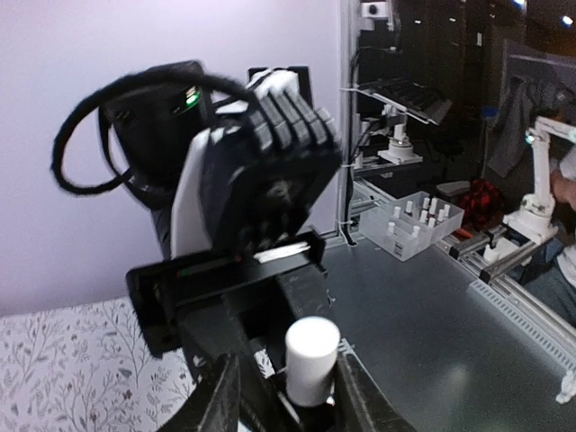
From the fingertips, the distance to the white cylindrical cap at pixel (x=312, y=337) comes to 2.0 cm.
